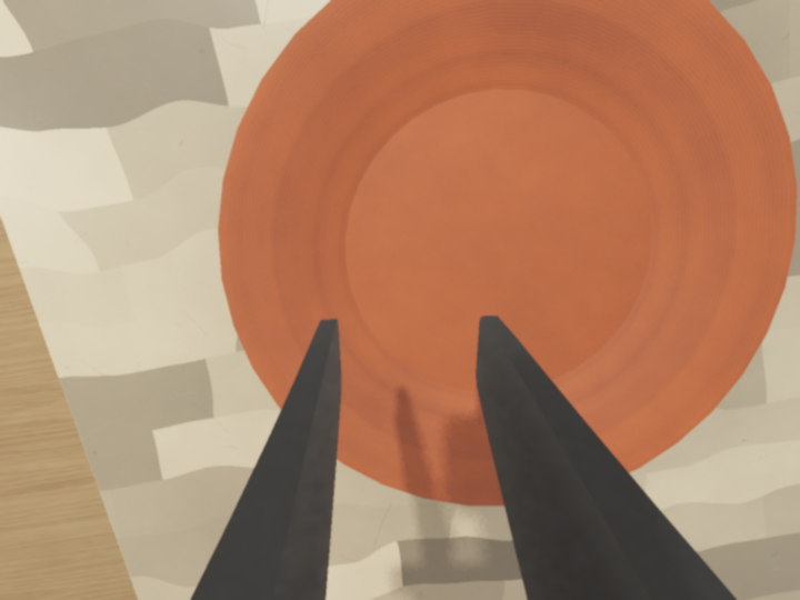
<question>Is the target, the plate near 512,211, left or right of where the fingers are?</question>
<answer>right</answer>
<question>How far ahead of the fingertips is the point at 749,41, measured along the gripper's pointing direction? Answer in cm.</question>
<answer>11.8 cm</answer>
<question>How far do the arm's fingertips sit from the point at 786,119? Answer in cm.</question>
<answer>19.9 cm</answer>
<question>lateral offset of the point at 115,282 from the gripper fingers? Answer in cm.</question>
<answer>12.3 cm left</answer>
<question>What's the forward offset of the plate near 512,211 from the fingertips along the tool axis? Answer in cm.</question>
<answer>10.7 cm</answer>
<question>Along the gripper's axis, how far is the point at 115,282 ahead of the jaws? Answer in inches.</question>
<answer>4.5 in</answer>
